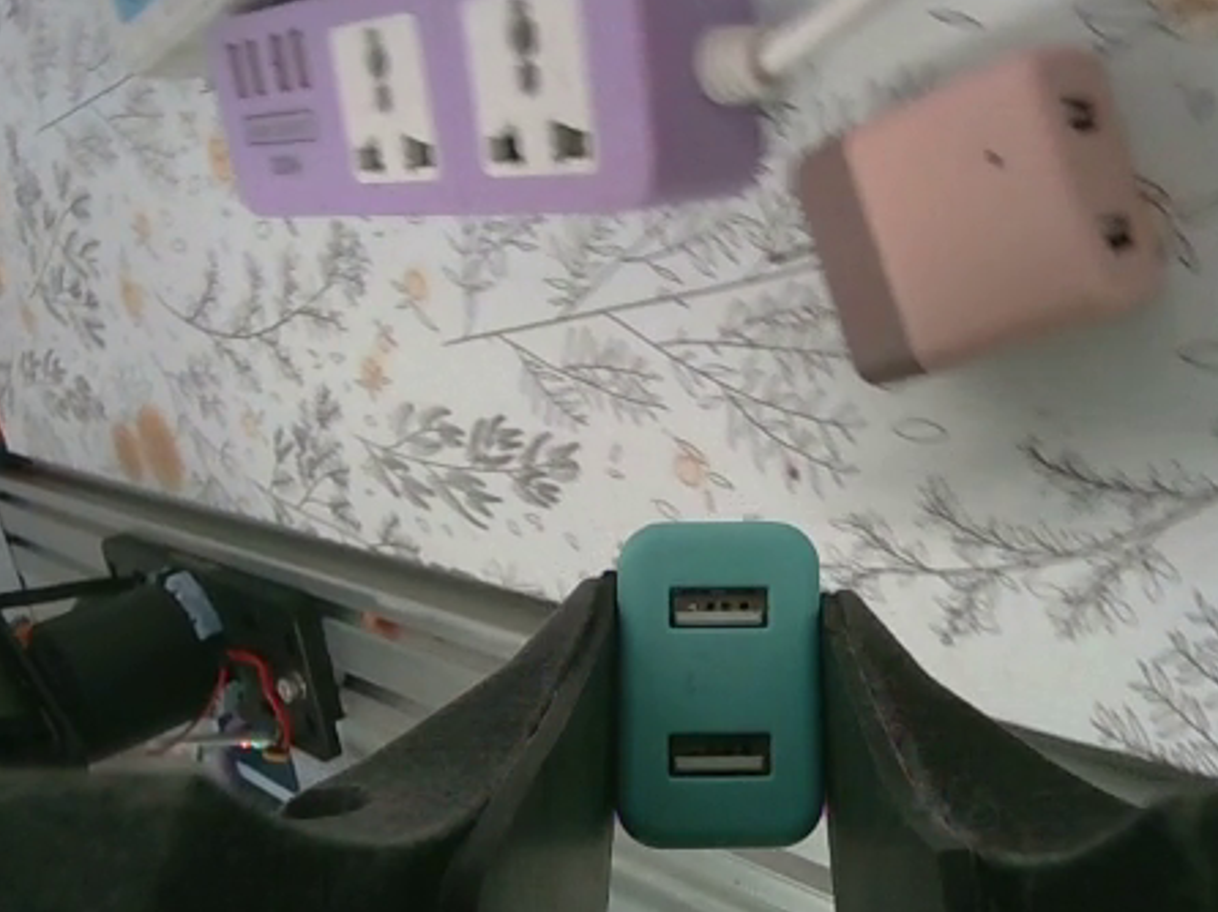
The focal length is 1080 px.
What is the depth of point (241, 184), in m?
0.286
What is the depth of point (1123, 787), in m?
0.200
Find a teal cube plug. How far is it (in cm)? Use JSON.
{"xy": [716, 596], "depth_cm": 13.3}
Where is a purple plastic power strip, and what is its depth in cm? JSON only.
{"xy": [517, 77], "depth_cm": 20.5}
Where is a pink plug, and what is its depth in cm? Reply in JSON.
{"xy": [979, 219], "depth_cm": 15.6}
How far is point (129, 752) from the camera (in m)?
0.431
